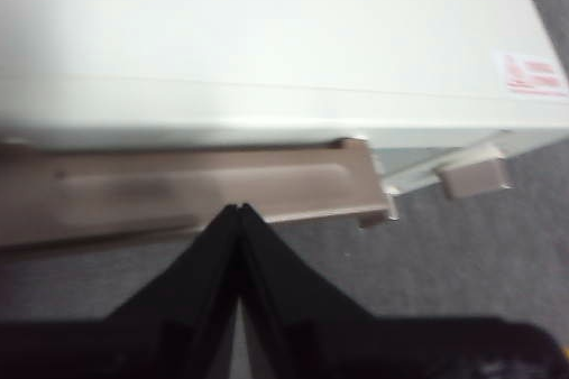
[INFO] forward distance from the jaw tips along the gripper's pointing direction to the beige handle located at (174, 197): 2 cm.
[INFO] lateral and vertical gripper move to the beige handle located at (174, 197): 2 cm to the left; 0 cm up.
